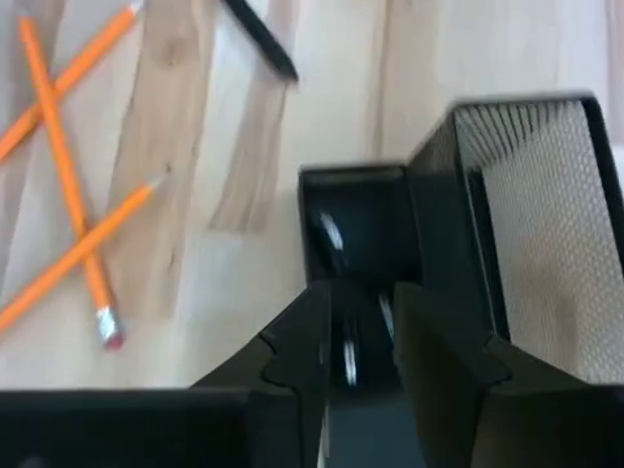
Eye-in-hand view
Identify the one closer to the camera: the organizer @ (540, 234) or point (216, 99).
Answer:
The organizer @ (540, 234)
